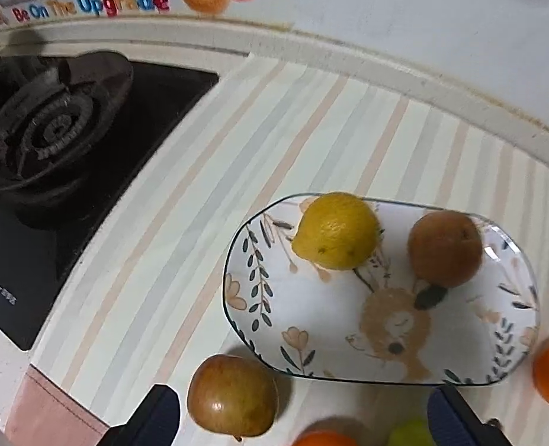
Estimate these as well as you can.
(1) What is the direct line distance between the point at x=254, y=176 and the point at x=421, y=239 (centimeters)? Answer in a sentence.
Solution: The direct distance between the point at x=254, y=176 and the point at x=421, y=239 works out to 18.3 cm.
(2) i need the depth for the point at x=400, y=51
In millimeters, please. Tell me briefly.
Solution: The depth of the point at x=400, y=51 is 391 mm.
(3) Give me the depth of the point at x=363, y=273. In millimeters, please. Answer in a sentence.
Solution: The point at x=363, y=273 has a depth from the camera of 307 mm.
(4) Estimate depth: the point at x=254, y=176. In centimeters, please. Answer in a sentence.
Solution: The point at x=254, y=176 appears at a camera distance of 37.4 cm.
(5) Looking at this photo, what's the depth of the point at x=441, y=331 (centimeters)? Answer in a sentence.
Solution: Measured from the camera, the point at x=441, y=331 is 27.6 cm away.
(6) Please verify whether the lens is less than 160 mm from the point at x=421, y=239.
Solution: No.
